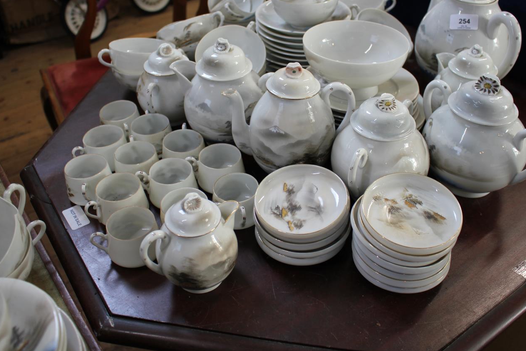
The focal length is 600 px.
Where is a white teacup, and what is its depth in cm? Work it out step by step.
Location: (129, 58)
Edge pixels: (112, 71), (160, 39)
Size in the image = sqrt((160 - 112)**2 + (71 - 39)**2) = 58 px
Actual size ~ 10.1 cm
Distance from the camera = focal length * actual size / size in the image = 600 * 10.1 / 58 = 104.5 cm
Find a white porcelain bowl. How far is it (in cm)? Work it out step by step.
Location: (355, 52)
Edge pixels: (303, 45), (405, 57)
Size in the image = sqrt((405 - 303)**2 + (57 - 45)**2) = 103 px
Actual size ~ 16.9 cm
Distance from the camera = focal length * actual size / size in the image = 600 * 16.9 / 103 = 98.4 cm
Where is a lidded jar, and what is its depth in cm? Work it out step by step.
Location: (378, 144)
Edge pixels: (338, 175), (412, 117)
Size in the image = sqrt((412 - 338)**2 + (175 - 117)**2) = 94 px
Actual size ~ 12.5 cm
Distance from the camera = focal length * actual size / size in the image = 600 * 12.5 / 94 = 79.8 cm
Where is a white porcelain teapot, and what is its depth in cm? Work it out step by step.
Location: (288, 119)
Edge pixels: (234, 142), (351, 93)
Size in the image = sqrt((351 - 234)**2 + (142 - 93)**2) = 127 px
Actual size ~ 17.7 cm
Distance from the camera = focal length * actual size / size in the image = 600 * 17.7 / 127 = 83.6 cm
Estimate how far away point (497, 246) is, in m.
0.806
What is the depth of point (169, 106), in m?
0.986
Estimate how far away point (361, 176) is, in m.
0.814
